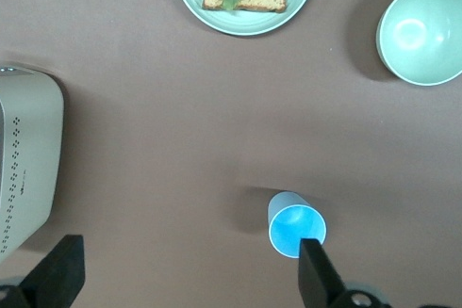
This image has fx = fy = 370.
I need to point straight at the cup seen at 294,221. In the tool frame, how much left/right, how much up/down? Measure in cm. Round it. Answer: 13 cm to the right, 13 cm down
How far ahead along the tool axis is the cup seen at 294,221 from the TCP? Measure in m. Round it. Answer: around 0.38 m
